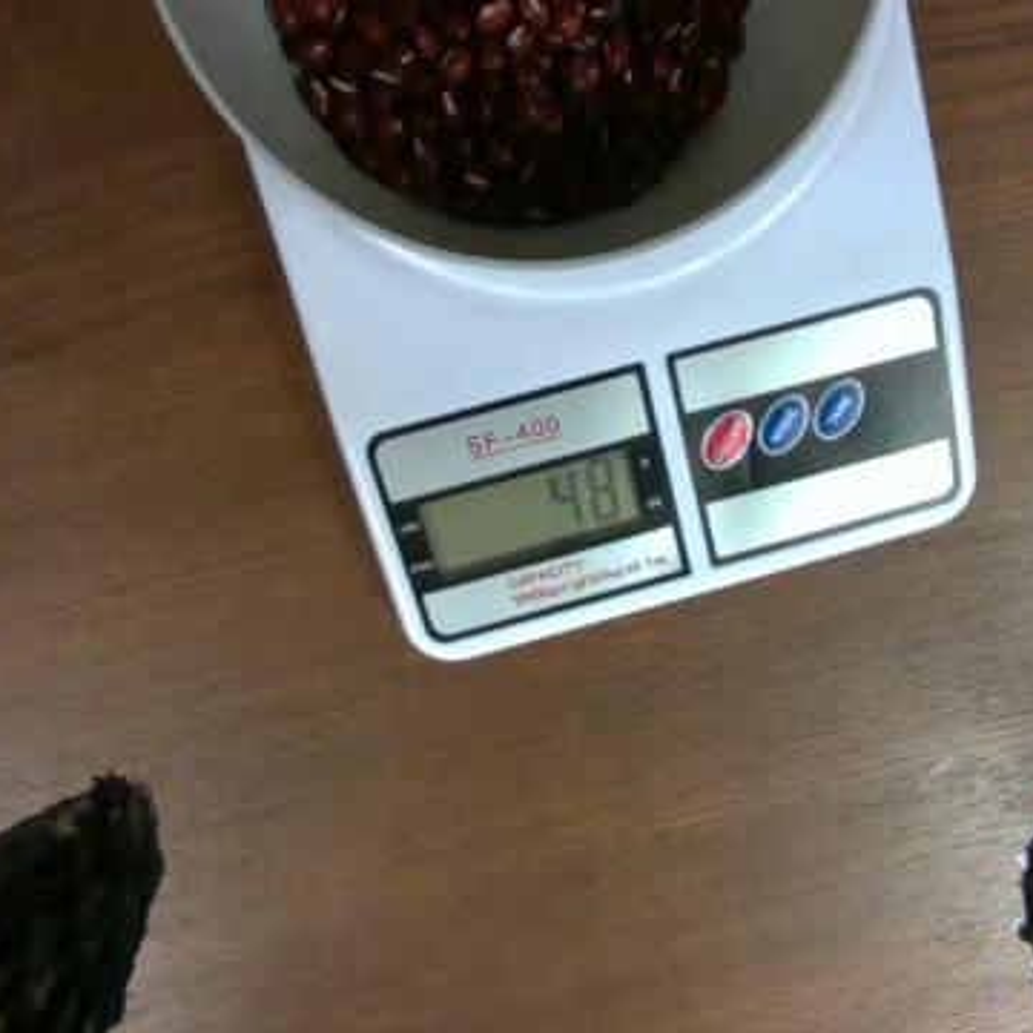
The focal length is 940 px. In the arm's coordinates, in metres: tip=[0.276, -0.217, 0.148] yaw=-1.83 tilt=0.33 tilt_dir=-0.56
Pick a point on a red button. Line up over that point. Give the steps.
Red button: pixel (733, 431)
Spot straight below the gripper: (550, 574)
Error right in the image: about 0.044 m
Error up in the image: about 0.036 m
Image right, in the arm's axes = (cos(yaw), sin(yaw)) = (cos(-1.83), sin(-1.83)) = (-0.256, -0.967)
Image up, in the arm's axes = (-sin(yaw), cos(yaw)) = (0.967, -0.256)
Move = error right * image right + error up * image up = 0.044 * (-0.256, -0.967) + 0.036 * (0.967, -0.256) = (0.024, -0.052) m
Target = tip + move = (0.276, -0.217) + (0.024, -0.052) = (0.300, -0.269) m
Length of the move = sqrt(0.024^2 + (-0.052)^2) = 0.057 m
Already lined up (within 0.02 m)? 0.057 >= 0.02, so no
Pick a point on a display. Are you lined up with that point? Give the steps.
Display: pixel (572, 503)
Spot straight below the gripper: (550, 574)
Error right in the image: about 0.006 m
Error up in the image: about 0.018 m
Image right, in the arm's axes = (cos(yaw), sin(yaw)) = (cos(-1.83), sin(-1.83)) = (-0.256, -0.967)
Image up, in the arm's axes = (-sin(yaw), cos(yaw)) = (0.967, -0.256)
Move = error right * image right + error up * image up = 0.006 * (-0.256, -0.967) + 0.018 * (0.967, -0.256) = (0.016, -0.010) m
Target = tip + move = (0.276, -0.217) + (0.016, -0.010) = (0.292, -0.227) m
Length of the move = sqrt(0.016^2 + (-0.010)^2) = 0.019 m
Lined up (within 0.02 m)? 0.019 < 0.02, so yes
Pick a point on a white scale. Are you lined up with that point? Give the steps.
White scale: pixel (670, 434)
Spot straight below the gripper: (550, 574)
Error right in the image: about 0.029 m
Error up in the image: about 0.036 m
Image right, in the arm's axes = (cos(yaw), sin(yaw)) = (cos(-1.83), sin(-1.83)) = (-0.256, -0.967)
Image up, in the arm's axes = (-sin(yaw), cos(yaw)) = (0.967, -0.256)
Move = error right * image right + error up * image up = 0.029 * (-0.256, -0.967) + 0.036 * (0.967, -0.256) = (0.027, -0.037) m
Target = tip + move = (0.276, -0.217) + (0.027, -0.037) = (0.303, -0.254) m
Length of the move = sqrt(0.027^2 + (-0.037)^2) = 0.046 m
Lined up (within 0.02 m)? 0.046 >= 0.02, so no
